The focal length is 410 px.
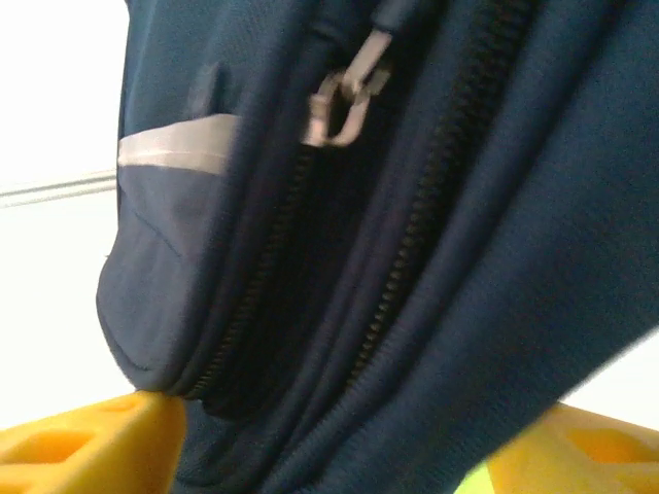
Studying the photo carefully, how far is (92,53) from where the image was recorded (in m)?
0.47

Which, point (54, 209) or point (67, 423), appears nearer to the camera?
point (67, 423)

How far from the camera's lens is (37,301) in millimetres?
656

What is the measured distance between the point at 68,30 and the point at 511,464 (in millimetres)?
541

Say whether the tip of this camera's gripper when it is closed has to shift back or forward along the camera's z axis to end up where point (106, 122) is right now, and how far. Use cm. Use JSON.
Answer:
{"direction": "forward", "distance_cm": 50.7}

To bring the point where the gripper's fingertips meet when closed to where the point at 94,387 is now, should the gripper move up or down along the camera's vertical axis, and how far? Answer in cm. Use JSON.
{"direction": "down", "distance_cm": 18.8}

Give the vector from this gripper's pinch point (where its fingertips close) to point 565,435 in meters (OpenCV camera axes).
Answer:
(0.039, -0.004, -0.026)

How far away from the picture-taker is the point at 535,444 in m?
0.07

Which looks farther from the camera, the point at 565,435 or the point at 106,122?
the point at 106,122

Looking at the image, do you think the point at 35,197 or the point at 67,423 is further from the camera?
the point at 35,197

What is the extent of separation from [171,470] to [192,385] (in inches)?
0.73

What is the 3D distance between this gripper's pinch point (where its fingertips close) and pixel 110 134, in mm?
675

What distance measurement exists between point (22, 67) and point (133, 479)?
21.34 inches

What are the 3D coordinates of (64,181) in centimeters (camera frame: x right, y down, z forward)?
(-46.2, -12.0, 70.2)

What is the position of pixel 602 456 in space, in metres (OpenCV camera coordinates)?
(0.048, 0.036, 0.071)

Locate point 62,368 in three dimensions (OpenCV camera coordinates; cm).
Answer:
(-42.8, 19.0, 64.4)

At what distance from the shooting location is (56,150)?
614mm

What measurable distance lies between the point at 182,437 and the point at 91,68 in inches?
21.31

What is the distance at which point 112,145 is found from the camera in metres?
0.66

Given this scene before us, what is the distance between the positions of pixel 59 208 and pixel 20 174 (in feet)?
0.30

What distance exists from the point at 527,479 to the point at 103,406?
0.08 m

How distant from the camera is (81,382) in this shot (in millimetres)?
651

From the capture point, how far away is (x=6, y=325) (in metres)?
0.63

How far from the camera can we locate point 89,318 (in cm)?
68.2

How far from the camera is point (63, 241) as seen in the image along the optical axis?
2.291 ft
